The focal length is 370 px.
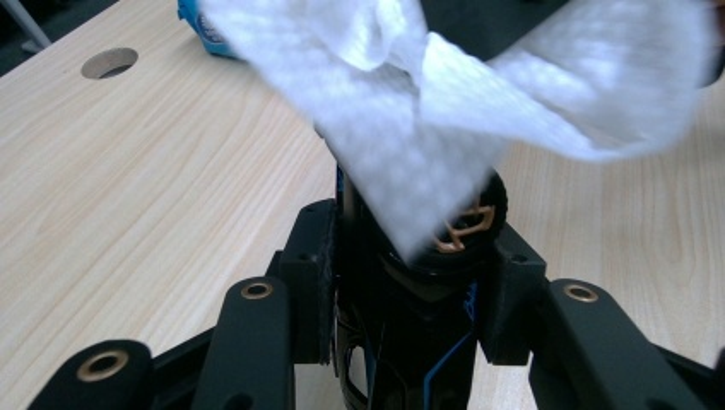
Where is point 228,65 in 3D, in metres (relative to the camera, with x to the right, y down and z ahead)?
(-0.115, -0.121, 0.320)

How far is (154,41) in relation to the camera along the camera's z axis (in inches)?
13.87

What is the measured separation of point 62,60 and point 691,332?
505 millimetres

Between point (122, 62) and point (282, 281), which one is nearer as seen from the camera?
point (282, 281)

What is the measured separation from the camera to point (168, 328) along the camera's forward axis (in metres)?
0.18

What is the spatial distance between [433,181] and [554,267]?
0.465 feet

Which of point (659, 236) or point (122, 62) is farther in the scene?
point (122, 62)

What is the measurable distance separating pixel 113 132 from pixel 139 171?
0.178ft

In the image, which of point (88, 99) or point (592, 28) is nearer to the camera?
point (592, 28)

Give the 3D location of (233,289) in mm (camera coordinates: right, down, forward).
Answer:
(-24, 16, 71)

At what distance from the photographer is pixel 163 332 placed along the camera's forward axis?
0.18 m

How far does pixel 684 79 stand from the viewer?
6.6cm

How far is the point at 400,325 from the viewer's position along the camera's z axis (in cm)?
8.1

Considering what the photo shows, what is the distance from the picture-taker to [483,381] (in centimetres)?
16.3

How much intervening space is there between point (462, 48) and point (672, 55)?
0.121 ft

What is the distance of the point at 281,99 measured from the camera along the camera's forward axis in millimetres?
288

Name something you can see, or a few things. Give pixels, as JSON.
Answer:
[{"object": "wipe", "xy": [428, 110]}]

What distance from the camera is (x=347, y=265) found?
0.286 feet
